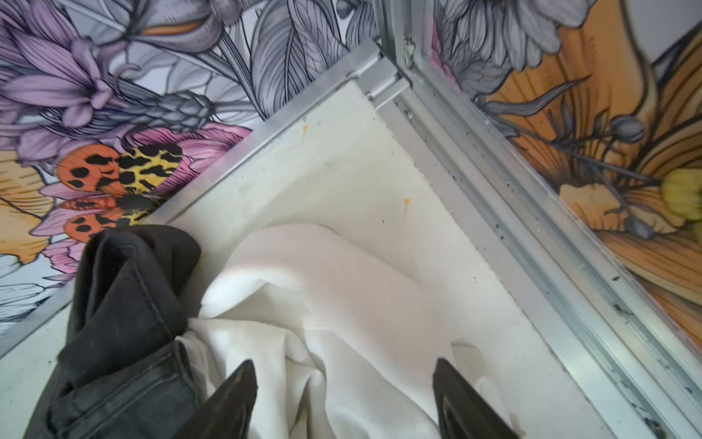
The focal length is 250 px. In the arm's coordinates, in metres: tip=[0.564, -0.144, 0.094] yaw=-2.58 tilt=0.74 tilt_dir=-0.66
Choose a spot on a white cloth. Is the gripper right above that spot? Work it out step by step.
White cloth: pixel (337, 378)
Going straight down, the gripper lands at: (357, 356)
Gap right in the image ≈ -0.010 m
Gap up in the image ≈ -0.010 m
Image right, in the arm's axes = (cos(yaw), sin(yaw)) = (cos(-2.58), sin(-2.58)) = (-0.846, -0.533)
Image up, in the arm's axes = (-sin(yaw), cos(yaw)) = (0.533, -0.846)
Move = gap right × image right + gap up × image up = -0.010 × (-0.846, -0.533) + (-0.010) × (0.533, -0.846) = (0.003, 0.014) m
Goal = tip + move = (0.564, -0.144) + (0.003, 0.014) = (0.567, -0.130) m
Length of the move = √(0.003² + 0.014²) = 0.014 m
Lined up (within 0.02 m)? 0.014 < 0.02, so yes
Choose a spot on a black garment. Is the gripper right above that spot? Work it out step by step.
Black garment: pixel (120, 387)
Going straight down, the gripper lands at: (357, 356)
Gap right in the image ≈ -0.121 m
Gap up in the image ≈ -0.016 m
Image right, in the arm's axes = (cos(yaw), sin(yaw)) = (cos(-2.58), sin(-2.58)) = (-0.846, -0.533)
Image up, in the arm's axes = (-sin(yaw), cos(yaw)) = (0.533, -0.846)
Move = gap right × image right + gap up × image up = -0.121 × (-0.846, -0.533) + (-0.016) × (0.533, -0.846) = (0.094, 0.078) m
Goal = tip + move = (0.564, -0.144) + (0.094, 0.078) = (0.658, -0.066) m
Length of the move = √(0.094² + 0.078²) = 0.122 m
Lined up (within 0.02 m)? 0.122 ≥ 0.02, so no
